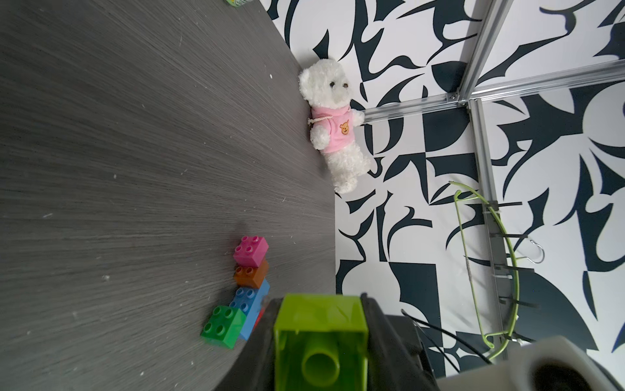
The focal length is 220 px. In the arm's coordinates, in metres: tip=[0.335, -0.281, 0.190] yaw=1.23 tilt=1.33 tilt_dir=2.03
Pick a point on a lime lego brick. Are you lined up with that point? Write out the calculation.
Lime lego brick: at (321, 318)
Going straight down, the gripper lands at: (83, 294)
Error right in the image ≈ -0.019 m, ignoring height (the point only appears right of the landing spot because of the viewpoint)
Error up in the image ≈ 0.002 m
Image right, in the arm's axes = (cos(yaw), sin(yaw)) = (cos(1.23), sin(1.23)) = (0.334, 0.942)
Image up, in the arm's axes = (-sin(yaw), cos(yaw)) = (-0.942, 0.334)
Move = error right · image right + error up · image up = -0.019 · (0.334, 0.942) + 0.002 · (-0.942, 0.334) = (-0.008, -0.017) m
Goal = tip + move = (0.335, -0.281) + (-0.008, -0.017) = (0.327, -0.298) m
Length of the move = √((-0.008)² + (-0.017)²) = 0.019 m
Lined up (within 0.02 m)? 0.019 < 0.02, so yes
